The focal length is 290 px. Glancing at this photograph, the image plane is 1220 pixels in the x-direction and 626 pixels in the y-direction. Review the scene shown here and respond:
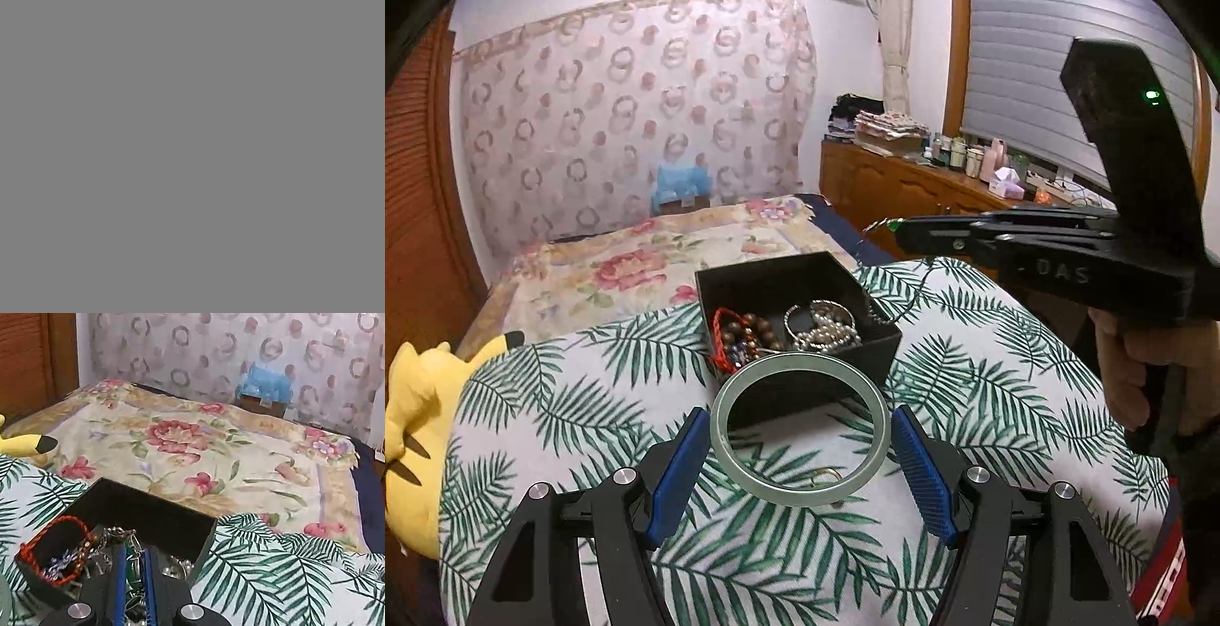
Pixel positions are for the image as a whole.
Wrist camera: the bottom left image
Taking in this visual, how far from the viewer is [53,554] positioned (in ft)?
0.761

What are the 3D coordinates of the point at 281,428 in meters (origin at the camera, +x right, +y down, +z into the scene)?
(0.417, -0.191, 1.279)

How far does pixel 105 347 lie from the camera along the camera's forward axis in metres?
2.091

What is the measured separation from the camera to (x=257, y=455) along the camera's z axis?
3.508 ft

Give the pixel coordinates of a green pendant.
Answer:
(134,570)

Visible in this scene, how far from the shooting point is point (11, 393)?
1.023 metres

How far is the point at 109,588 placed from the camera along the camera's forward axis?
86 millimetres

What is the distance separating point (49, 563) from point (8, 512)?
125 mm

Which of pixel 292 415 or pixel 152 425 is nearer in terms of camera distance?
pixel 152 425

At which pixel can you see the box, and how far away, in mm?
(174, 517), 268 mm

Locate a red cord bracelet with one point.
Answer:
[62,526]

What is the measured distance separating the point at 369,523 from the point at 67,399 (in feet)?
4.485

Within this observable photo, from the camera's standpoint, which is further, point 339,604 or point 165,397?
point 165,397

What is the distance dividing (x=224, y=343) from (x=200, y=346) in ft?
0.575

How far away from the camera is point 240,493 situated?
2.812 feet

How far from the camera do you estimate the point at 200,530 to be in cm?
26.2

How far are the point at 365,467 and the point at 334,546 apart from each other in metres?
0.729

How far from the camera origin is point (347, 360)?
5.380 ft

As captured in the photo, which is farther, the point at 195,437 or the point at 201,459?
the point at 195,437

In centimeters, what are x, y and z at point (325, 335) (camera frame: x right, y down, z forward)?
(92.8, -88.3, 162.6)
